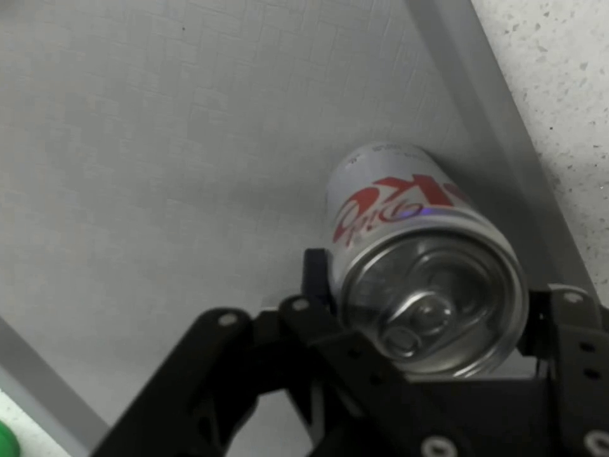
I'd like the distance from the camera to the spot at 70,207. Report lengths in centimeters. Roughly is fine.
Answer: 24 centimeters
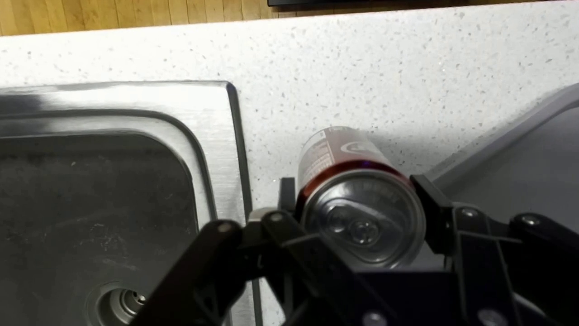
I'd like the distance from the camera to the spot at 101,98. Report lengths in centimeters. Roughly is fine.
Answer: 26 centimeters
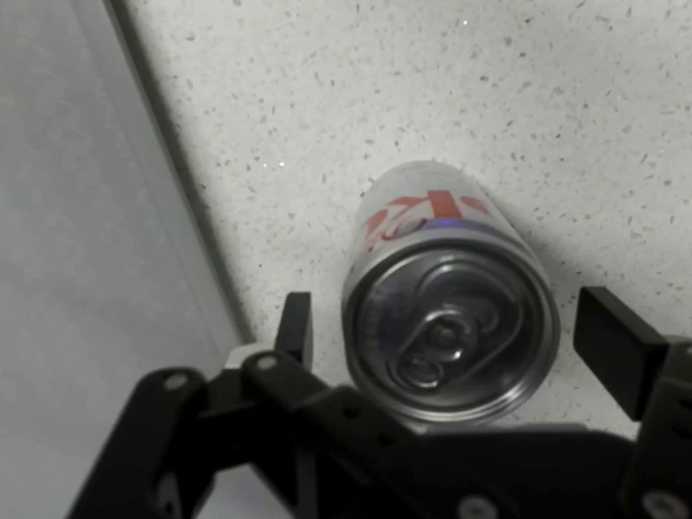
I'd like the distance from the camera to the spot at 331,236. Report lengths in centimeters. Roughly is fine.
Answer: 23 centimeters
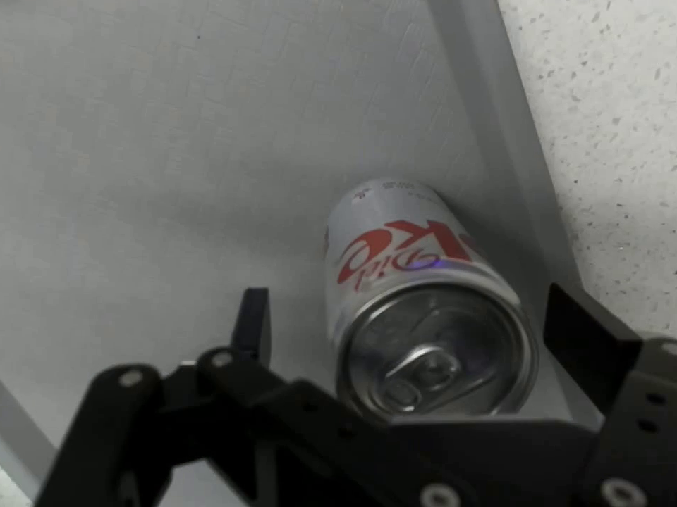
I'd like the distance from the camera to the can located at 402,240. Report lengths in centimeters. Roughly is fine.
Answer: 15 centimeters
